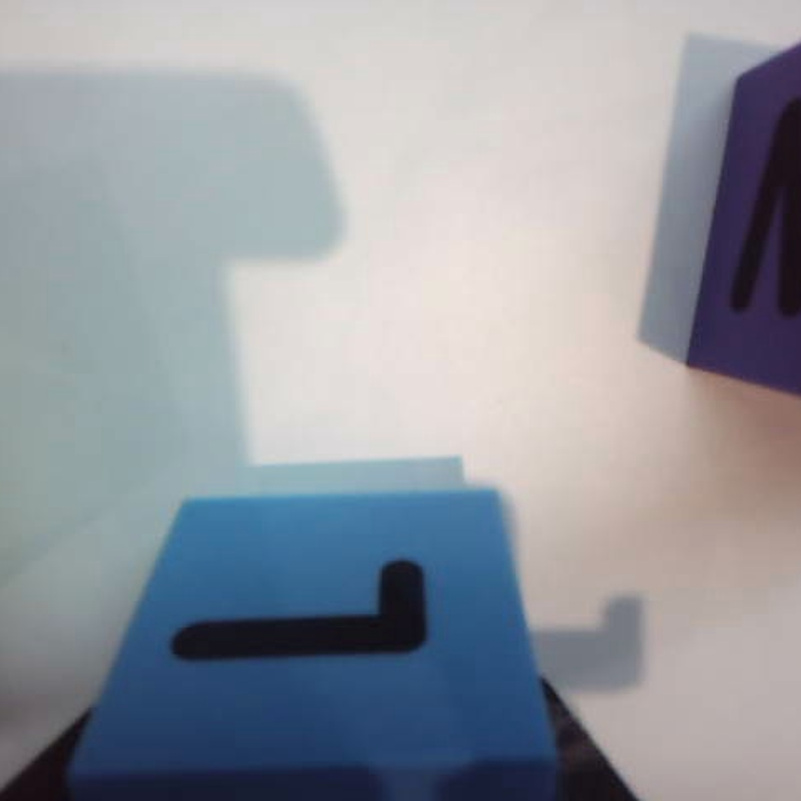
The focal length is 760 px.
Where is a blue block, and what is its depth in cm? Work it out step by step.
Location: (326, 646)
Edges: (122, 645), (528, 645)
Apparent size = 528 − 122 = 406 px
Physical size ≈ 4.8 cm
Distance = focal length × physical size ÷ apparent size = 760 × 4.8 ÷ 406 = 9.0 cm
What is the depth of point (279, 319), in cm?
13.2
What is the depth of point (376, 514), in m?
0.116
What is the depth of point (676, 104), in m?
0.130
